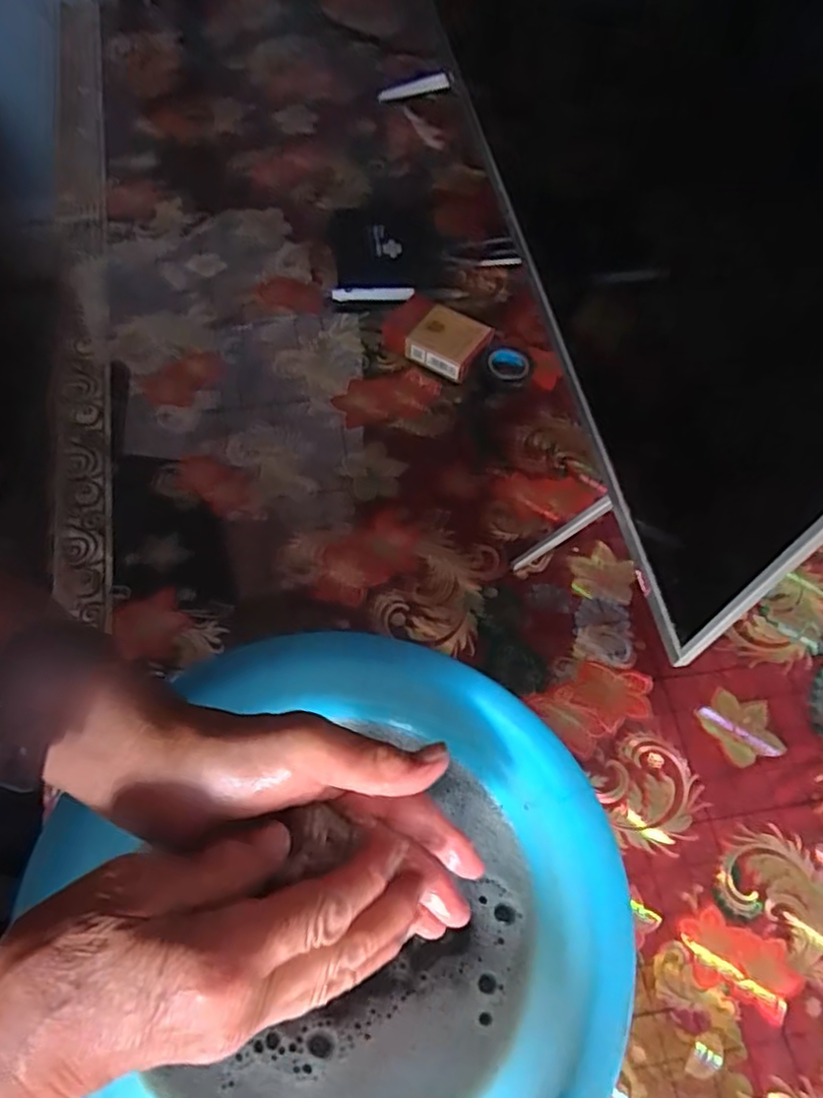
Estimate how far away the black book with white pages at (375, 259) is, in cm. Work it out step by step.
Edge pixels: (331, 255), (434, 255)
True size ~ 10.3 cm
Size in the image = 434 - 331 = 103 px
Focal length ~ 670 px
Distance from the camera = focal length * true size / size in the image = 670 * 10.3 / 103 = 67.0 cm
